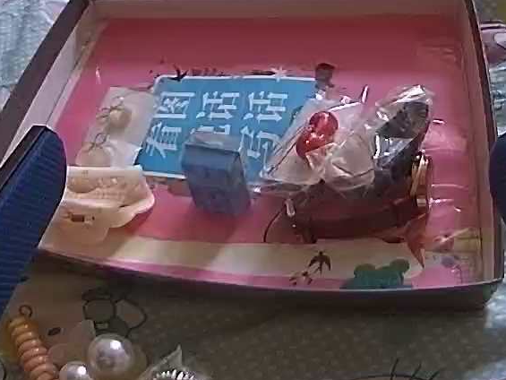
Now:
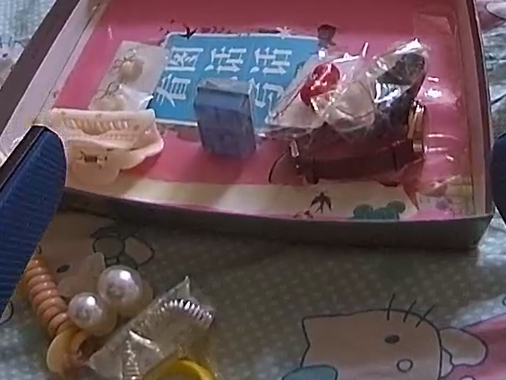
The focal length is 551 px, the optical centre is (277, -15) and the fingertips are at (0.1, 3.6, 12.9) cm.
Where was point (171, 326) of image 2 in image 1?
out of view
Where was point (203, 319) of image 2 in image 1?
out of view
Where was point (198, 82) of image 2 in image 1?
[188, 132]
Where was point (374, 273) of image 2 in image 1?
[376, 338]
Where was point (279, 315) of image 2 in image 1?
out of view
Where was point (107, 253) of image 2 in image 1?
[98, 317]
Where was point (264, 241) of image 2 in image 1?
[260, 303]
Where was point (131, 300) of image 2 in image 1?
[122, 369]
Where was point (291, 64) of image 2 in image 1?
[287, 110]
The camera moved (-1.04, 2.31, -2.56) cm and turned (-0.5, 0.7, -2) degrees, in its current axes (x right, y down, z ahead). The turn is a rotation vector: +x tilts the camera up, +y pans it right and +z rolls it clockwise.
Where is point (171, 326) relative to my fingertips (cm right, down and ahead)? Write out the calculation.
Match in image 1: out of view, so can't triangulate
Estimated depth ≈ 22.7 cm
Right of the camera ≈ -5.1 cm
Down from the camera ≈ 16.6 cm
Offset = (right, down, depth) - fingertips = (-5.1, 16.6, 22.7) - (0.1, 3.6, 12.9) = (-5.2, 13.0, 9.8) cm
Between the fingers? no
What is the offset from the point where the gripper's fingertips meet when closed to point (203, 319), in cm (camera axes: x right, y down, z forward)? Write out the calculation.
Match in image 1: out of view, so can't triangulate
Estimated depth ≈ 23.3 cm
Right of the camera ≈ -3.6 cm
Down from the camera ≈ 16.4 cm
Offset = (right, down, depth) - fingertips = (-3.6, 16.4, 23.3) - (0.1, 3.6, 12.9) = (-3.7, 12.8, 10.4) cm
Between the fingers? no
